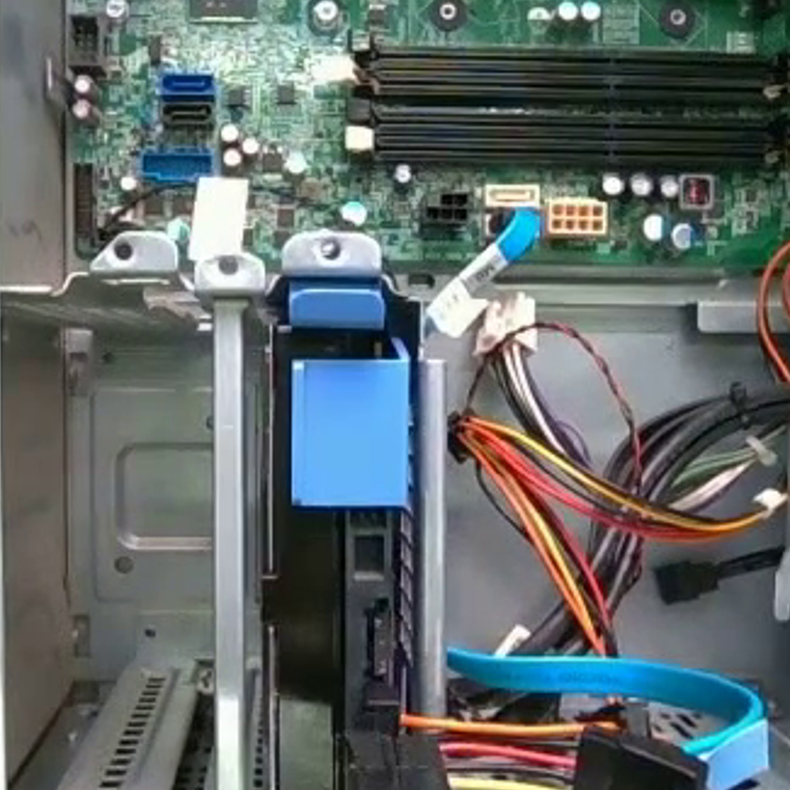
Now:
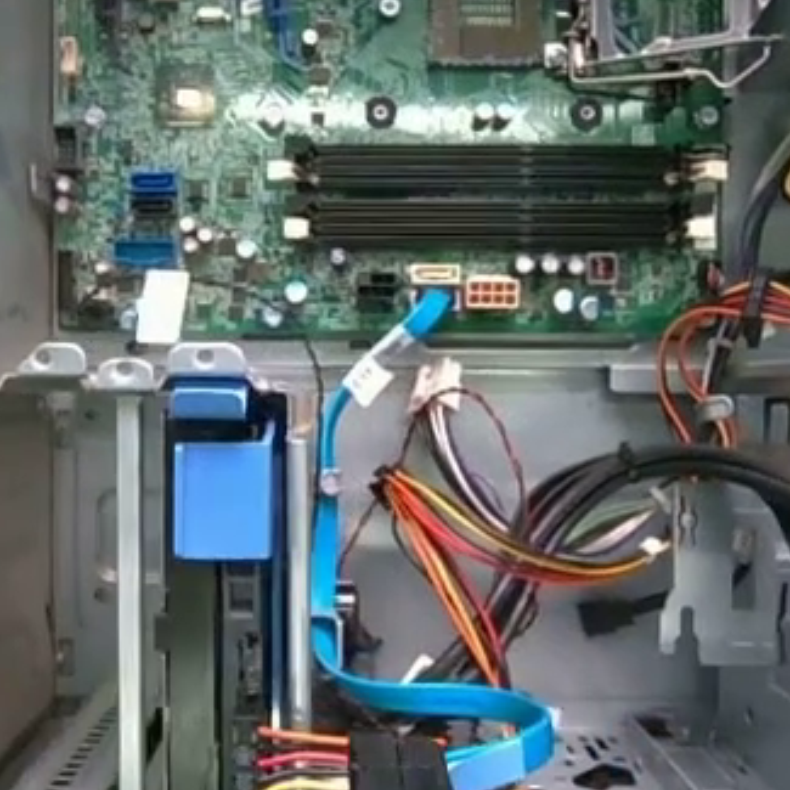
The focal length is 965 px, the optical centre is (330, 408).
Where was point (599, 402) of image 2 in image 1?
[680, 345]
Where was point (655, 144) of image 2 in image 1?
[754, 53]
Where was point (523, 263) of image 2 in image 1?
[612, 184]
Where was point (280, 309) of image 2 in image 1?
hidden
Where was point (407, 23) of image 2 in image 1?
out of view
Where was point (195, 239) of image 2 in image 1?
[238, 151]
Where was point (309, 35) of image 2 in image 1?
out of view
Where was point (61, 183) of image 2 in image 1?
[81, 83]
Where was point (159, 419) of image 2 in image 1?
[265, 332]
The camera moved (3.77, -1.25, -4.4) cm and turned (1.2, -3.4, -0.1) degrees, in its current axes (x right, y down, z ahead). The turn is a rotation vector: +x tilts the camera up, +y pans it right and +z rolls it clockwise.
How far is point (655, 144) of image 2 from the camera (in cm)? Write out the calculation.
In image 1: (754, 53)
Lens distortion: small
Corrected for the turn = (754, 53) rotated by (-1.2, 3.4, 0.1) degrees = (821, 67)
Disparity in x = 821 - 655 = 166 px
Pixels from centre = 821 - 330 = 491 px
Depth = (focal length × move right - pixels from centre × move ahead) / disparity = (965 × 3.77 - 491 × (-4.4)) / 166 = (3638.05 - (-2160.4)) / 166 = 5798.45 / 166 = 34.9 cm
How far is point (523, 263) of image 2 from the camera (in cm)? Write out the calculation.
In image 1: (612, 184)
Lens distortion: small
Corrected for the turn = (612, 184) rotated by (-1.2, 3.4, 0.1) degrees = (674, 202)
Disparity in x = 674 - 523 = 151 px
Pixels from centre = 674 - 330 = 344 px
Depth = (focal length × move right - pixels from centre × move ahead) / disparity = (965 × 3.77 - 344 × (-4.4)) / 151 = (3638.05 - (-1513.6)) / 151 = 5151.65 / 151 = 34.1 cm
